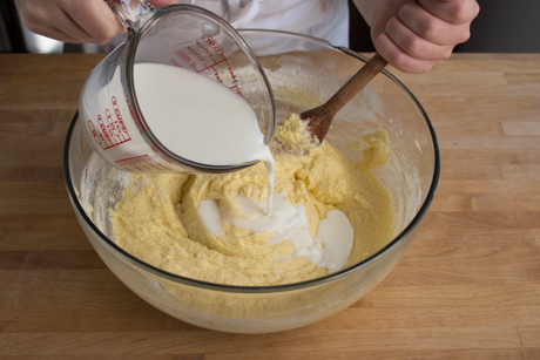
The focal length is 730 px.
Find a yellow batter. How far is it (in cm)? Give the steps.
Location: (241, 250)
Endpoints: (116, 238), (386, 189)
Apparent span = sqrt((386 - 116)^2 + (238 - 189)^2) = 274 px
Real span: about 21.3 cm
Depth = focal length * real span / apparent span = 730 * 21.3 / 274 = 56.7 cm
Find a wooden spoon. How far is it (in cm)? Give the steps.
Location: (341, 99)
Endpoints: (308, 130), (382, 58)
Apparent span = sqrt((382 - 308)^2 + (130 - 58)^2) = 103 px
Real span: about 8.0 cm
Depth = focal length * real span / apparent span = 730 * 8.0 / 103 = 56.7 cm
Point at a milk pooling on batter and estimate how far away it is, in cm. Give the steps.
Location: (289, 229)
Endpoints: (198, 205), (351, 245)
Apparent span = sqrt((351 - 198)^2 + (245 - 205)^2) = 158 px
Real span: about 12.0 cm
Depth = focal length * real span / apparent span = 730 * 12.0 / 158 = 55.4 cm
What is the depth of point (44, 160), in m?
0.62
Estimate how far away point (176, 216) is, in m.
0.57
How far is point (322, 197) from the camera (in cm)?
59.6
